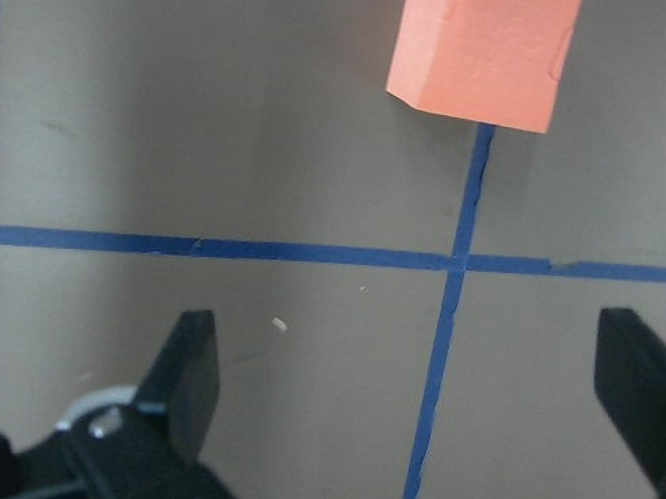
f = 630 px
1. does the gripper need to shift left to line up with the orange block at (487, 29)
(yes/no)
No.
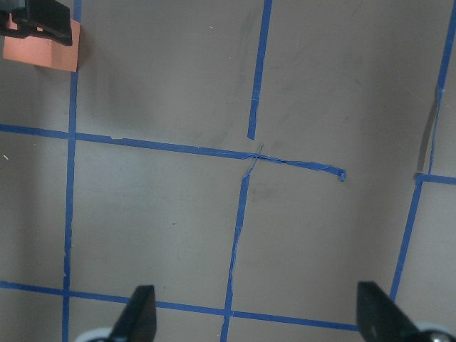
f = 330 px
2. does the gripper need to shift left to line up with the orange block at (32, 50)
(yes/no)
Yes.
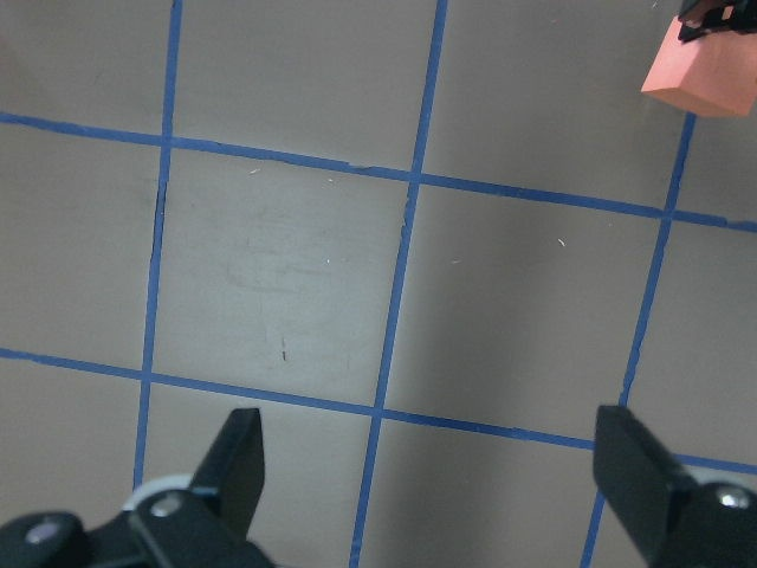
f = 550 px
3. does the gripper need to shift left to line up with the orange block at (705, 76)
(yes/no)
No.
